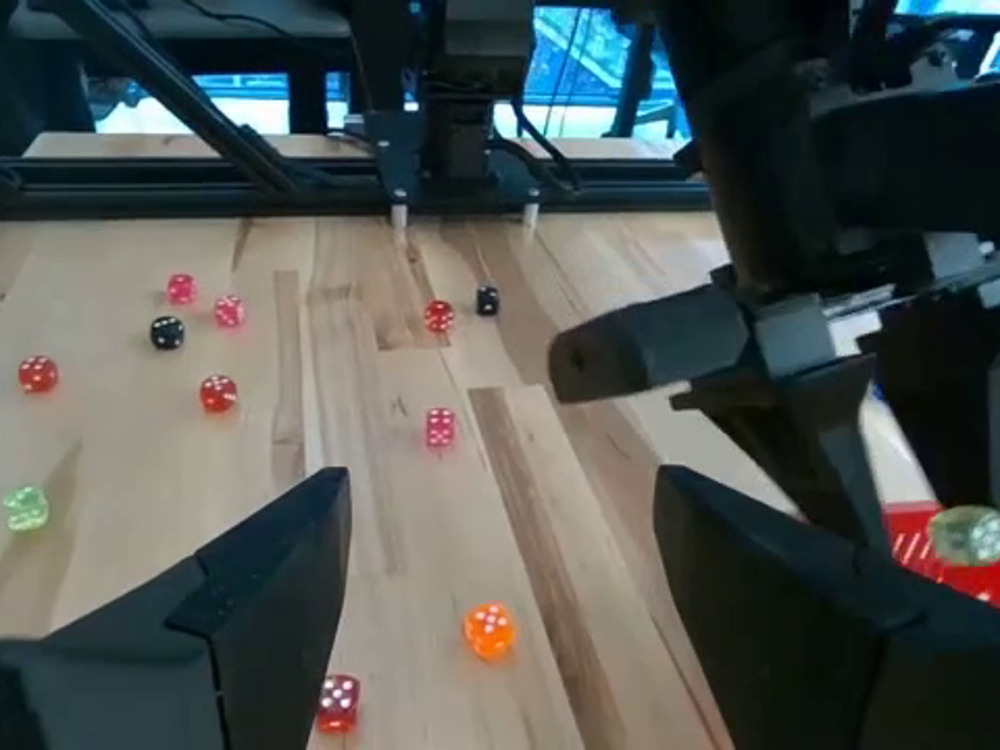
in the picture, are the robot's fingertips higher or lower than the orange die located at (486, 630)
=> higher
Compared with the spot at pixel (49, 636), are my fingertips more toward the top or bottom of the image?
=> top
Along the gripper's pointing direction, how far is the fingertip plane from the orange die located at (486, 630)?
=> 10.0cm
